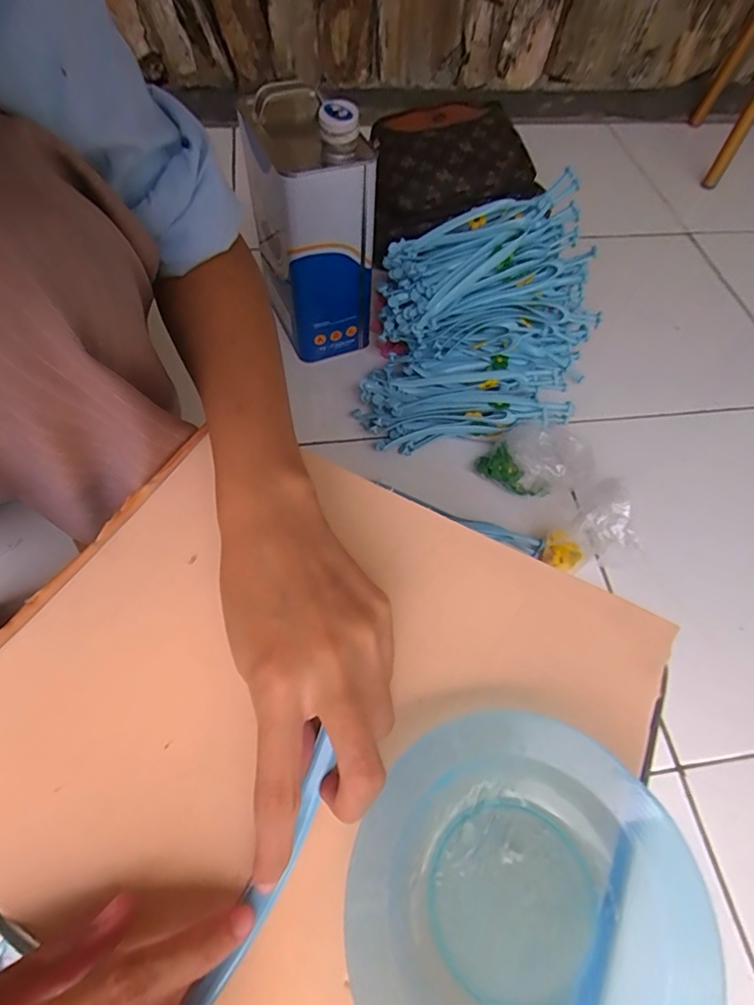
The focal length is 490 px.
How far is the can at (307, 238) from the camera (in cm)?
59.4
